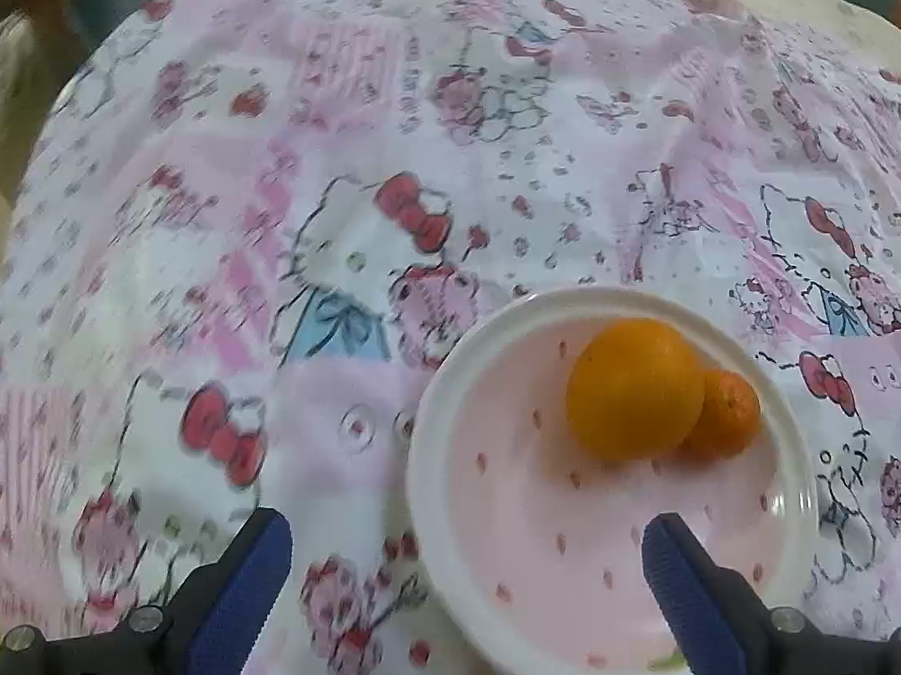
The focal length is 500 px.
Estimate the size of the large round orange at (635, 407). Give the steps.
Physical size: about 6.0 cm
Endpoints: (635, 318), (635, 459)
Size in pixels = 459 - 318 = 141 px
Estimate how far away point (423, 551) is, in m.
0.173
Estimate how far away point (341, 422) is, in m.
0.203
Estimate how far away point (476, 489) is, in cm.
20.9
